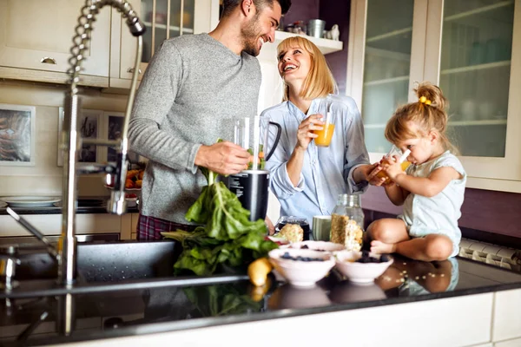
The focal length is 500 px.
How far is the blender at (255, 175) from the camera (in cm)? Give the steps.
Endpoints: (267, 119), (249, 219)
Real size ~ 26.2 cm
Size in the image = sqrt((267 - 249)**2 + (219 - 119)**2) = 102 px
Distance from the camera = focal length * real size / size in the image = 500 * 26.2 / 102 = 128.4 cm
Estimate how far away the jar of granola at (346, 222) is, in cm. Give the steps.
Endpoints: (351, 194), (347, 249)
Real size ~ 14.1 cm
Size in the image = sqrt((351 - 347)**2 + (249 - 194)**2) = 55 px
Distance from the camera = focal length * real size / size in the image = 500 * 14.1 / 55 = 128.2 cm
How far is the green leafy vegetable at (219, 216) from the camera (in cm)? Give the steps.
Endpoints: (206, 178), (276, 245)
Real size ~ 21.6 cm
Size in the image = sqrt((276 - 206)**2 + (245 - 178)**2) = 97 px
Distance from the camera = focal length * real size / size in the image = 500 * 21.6 / 97 = 111.3 cm
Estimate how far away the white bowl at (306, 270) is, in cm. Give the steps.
Endpoints: (269, 259), (335, 263)
Real size ~ 12.9 cm
Size in the image = sqrt((335 - 269)**2 + (263 - 259)**2) = 66 px
Distance from the camera = focal length * real size / size in the image = 500 * 12.9 / 66 = 97.7 cm
